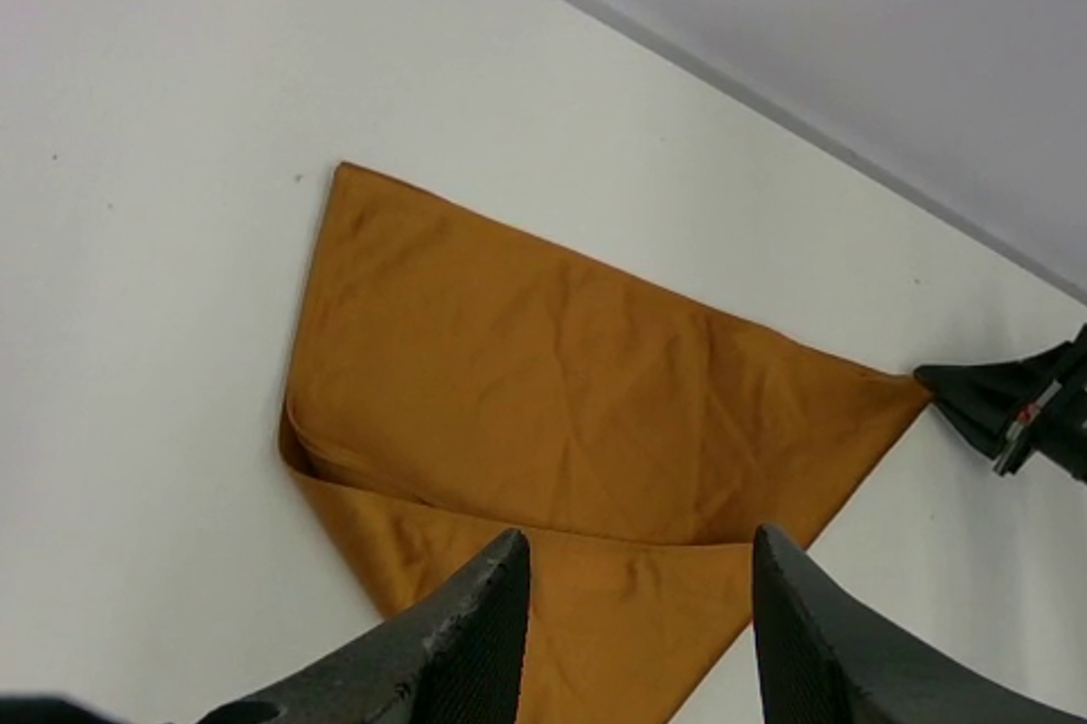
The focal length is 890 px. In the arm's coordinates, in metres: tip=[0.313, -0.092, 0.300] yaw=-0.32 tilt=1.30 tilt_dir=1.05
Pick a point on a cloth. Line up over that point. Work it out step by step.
Cloth: at (490, 382)
Spot straight below the gripper: (246, 668)
Error right in the picture: about 0.101 m
Error up in the picture: about 0.155 m
Picture right, in the arm's axes = (cos(yaw), sin(yaw)) = (cos(-0.32), sin(-0.32)) = (0.949, -0.315)
Picture up, in the arm's axes = (-sin(yaw), cos(yaw)) = (0.315, 0.949)
Move = error right * picture right + error up * picture up = 0.101 * (0.949, -0.315) + 0.155 * (0.315, 0.949) = (0.145, 0.115) m
New position = tip + move = (0.313, -0.092) + (0.145, 0.115) = (0.458, 0.023) m
Length of the move = sqrt(0.145^2 + 0.115^2) = 0.185 m
Lined up before moving (within 0.02 m)? 0.185 >= 0.02, so no
